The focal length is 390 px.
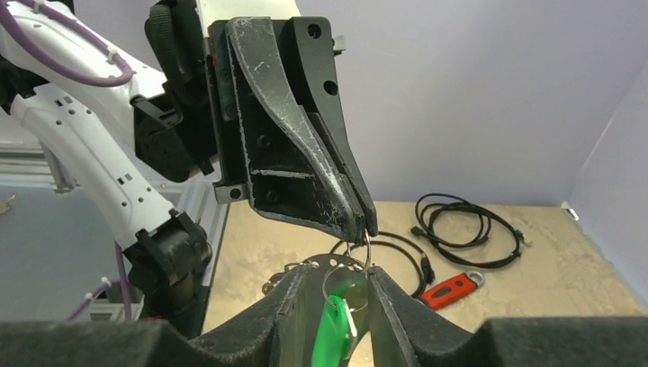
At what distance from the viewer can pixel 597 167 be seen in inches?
30.89

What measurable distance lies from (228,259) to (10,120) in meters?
0.580

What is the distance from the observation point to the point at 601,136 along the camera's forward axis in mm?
774

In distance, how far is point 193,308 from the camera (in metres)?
0.552

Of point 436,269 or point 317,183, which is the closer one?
point 317,183

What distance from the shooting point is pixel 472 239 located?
2.376 feet

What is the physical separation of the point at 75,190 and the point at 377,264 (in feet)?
1.875

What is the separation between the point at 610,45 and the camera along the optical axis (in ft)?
2.197

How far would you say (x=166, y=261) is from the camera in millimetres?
458

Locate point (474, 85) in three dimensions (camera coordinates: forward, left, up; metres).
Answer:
(0.701, -0.275, 0.178)

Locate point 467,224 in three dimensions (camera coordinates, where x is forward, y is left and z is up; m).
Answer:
(0.760, -0.285, -0.081)

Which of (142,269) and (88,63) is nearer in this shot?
(88,63)

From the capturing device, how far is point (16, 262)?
1.954 ft

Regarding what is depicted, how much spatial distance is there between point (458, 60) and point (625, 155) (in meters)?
0.380

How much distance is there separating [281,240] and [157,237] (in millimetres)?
259

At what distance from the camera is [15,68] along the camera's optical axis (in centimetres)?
40.5

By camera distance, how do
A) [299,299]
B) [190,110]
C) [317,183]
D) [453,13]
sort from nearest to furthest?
[299,299]
[317,183]
[190,110]
[453,13]

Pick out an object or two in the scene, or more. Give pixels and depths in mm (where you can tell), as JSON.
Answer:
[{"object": "keyring", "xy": [344, 287]}, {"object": "green key", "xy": [331, 340]}, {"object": "red stick-shaped gadget", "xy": [452, 289], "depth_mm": 607}]
